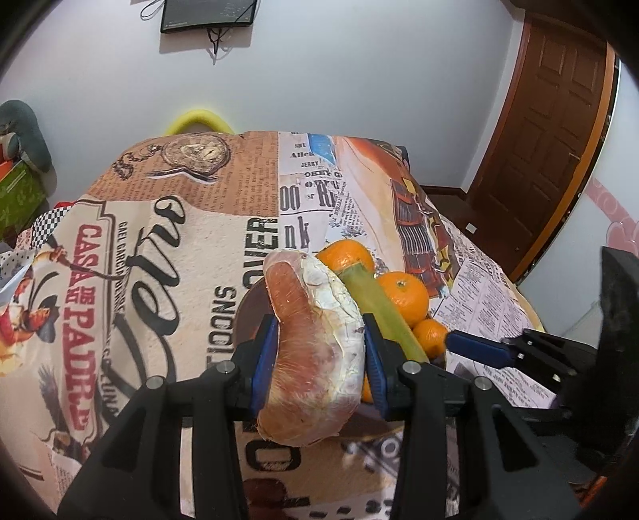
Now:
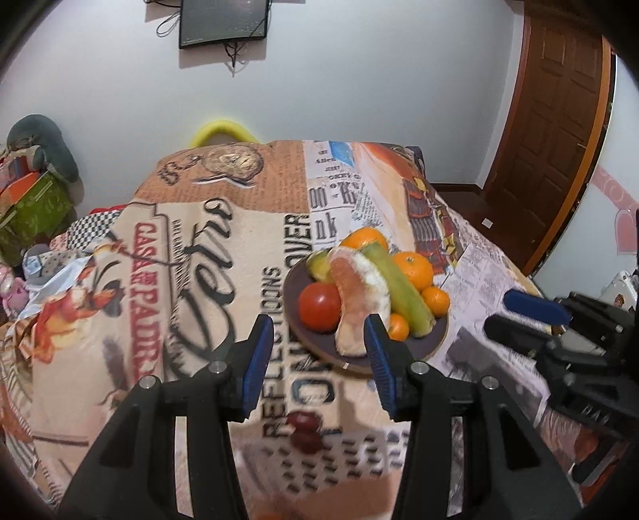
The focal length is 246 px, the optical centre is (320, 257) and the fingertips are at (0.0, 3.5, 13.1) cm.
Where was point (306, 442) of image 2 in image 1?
[266, 514]
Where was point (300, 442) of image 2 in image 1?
[259, 515]
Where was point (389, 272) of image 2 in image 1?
[375, 304]
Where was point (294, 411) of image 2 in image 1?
[250, 479]
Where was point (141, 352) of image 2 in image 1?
[76, 387]
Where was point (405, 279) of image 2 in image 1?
[395, 311]
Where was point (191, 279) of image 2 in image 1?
[127, 301]
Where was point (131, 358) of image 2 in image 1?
[65, 394]
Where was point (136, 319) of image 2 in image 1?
[69, 347]
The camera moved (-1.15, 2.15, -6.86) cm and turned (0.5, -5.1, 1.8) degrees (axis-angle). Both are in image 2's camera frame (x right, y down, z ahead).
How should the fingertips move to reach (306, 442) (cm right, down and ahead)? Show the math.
In image 1: (266, 514)
Lens distortion: too large to triangulate
Estimated depth ≈ 16.1 cm
Right of the camera ≈ -1.1 cm
Down from the camera ≈ 15.2 cm
From the fingertips = (right, down, depth) - fingertips = (-1.1, 15.2, 16.1) - (0.0, 3.5, 13.1) = (-1.1, 11.7, 3.0) cm
Would closing now pinch that exact spot? no
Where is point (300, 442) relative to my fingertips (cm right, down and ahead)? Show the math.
In image 1: (259, 515)
Lens distortion: too large to triangulate
Estimated depth ≈ 16.0 cm
Right of the camera ≈ -1.7 cm
Down from the camera ≈ 15.2 cm
From the fingertips = (right, down, depth) - fingertips = (-1.7, 15.2, 16.0) - (0.0, 3.5, 13.1) = (-1.7, 11.7, 2.9) cm
Would closing now pinch that exact spot? no
